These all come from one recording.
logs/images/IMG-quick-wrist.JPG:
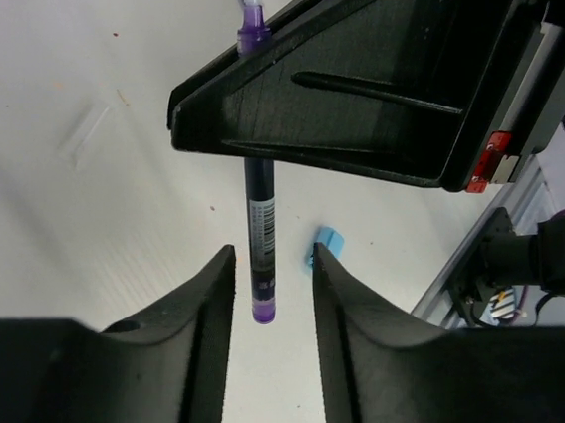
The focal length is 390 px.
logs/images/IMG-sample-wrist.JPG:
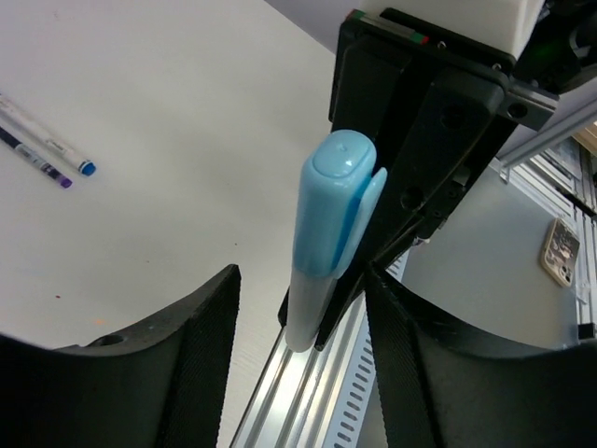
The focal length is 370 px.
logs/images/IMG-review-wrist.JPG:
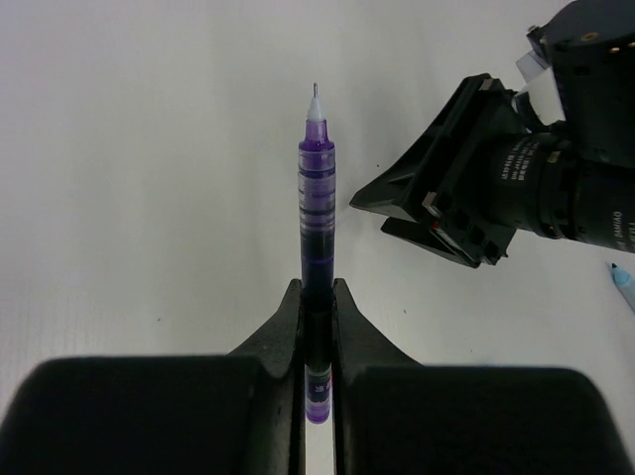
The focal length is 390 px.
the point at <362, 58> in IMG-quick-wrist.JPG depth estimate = 4.3 inches
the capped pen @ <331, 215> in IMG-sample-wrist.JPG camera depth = 3.6 inches
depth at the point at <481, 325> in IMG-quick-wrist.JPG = 18.8 inches
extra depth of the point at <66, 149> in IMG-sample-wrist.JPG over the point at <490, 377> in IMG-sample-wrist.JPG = 12.6 inches
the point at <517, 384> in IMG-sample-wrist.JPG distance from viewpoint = 1.9 inches
